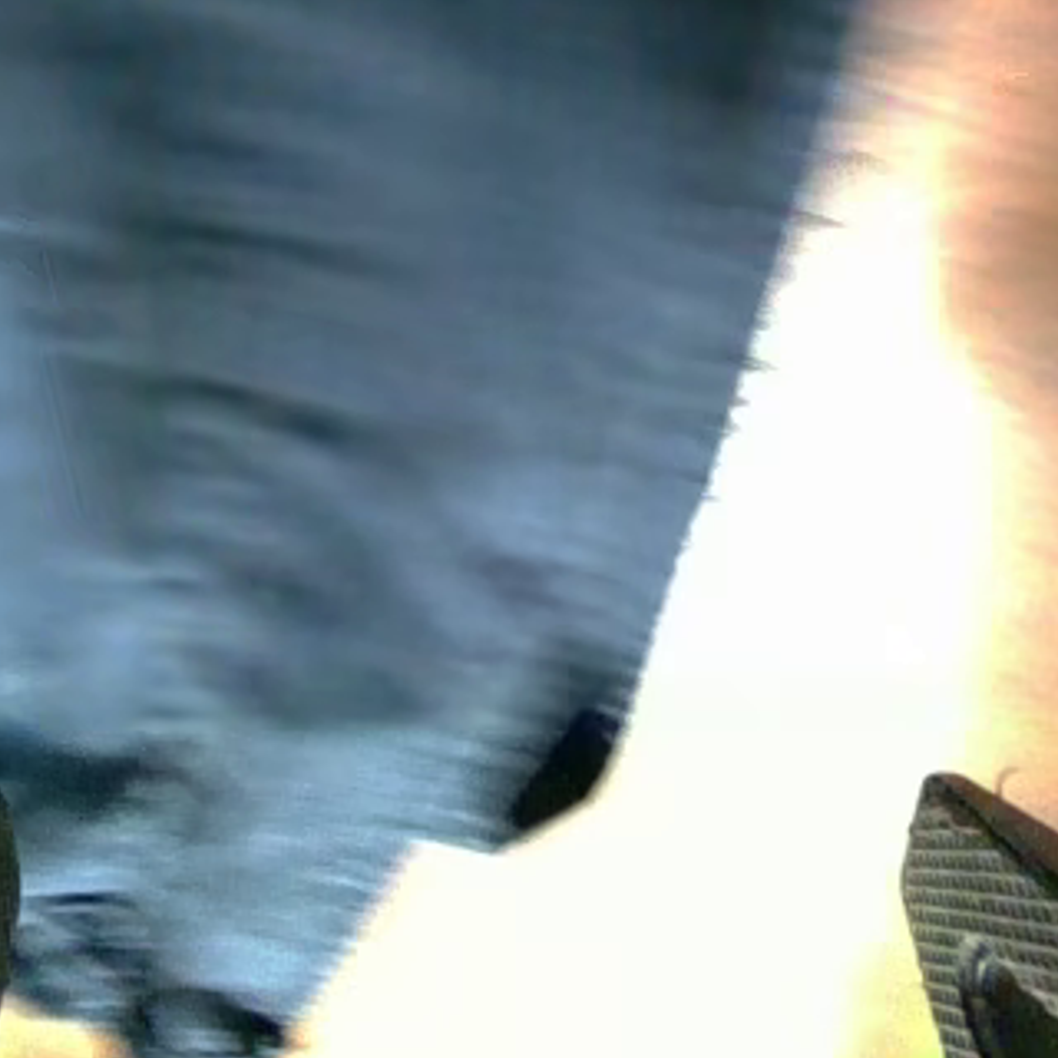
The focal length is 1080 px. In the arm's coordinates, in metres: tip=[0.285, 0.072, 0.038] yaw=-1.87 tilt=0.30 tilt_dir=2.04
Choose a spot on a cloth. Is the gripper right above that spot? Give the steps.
Cloth: pixel (84, 266)
Spot straight below the gripper: (519, 608)
Offset right in the picture: about -0.044 m
Offset up in the picture: about 0.039 m
Picture right, in the arm's axes = (cos(yaw), sin(yaw)) = (cos(-1.87), sin(-1.87)) = (-0.295, -0.956)
Picture up, in the arm's axes = (-sin(yaw), cos(yaw)) = (0.956, -0.295)
Move = offset right * picture right + offset up * picture up = -0.044 * (-0.295, -0.956) + 0.039 * (0.956, -0.295) = (0.050, 0.031) m
Goal = tip + move = (0.285, 0.072) + (0.050, 0.031) = (0.335, 0.103) m
Distance to move = sqrt(0.050^2 + 0.031^2) = 0.059 m
Lined up (within 0.02 m)? 0.059 >= 0.02, so no
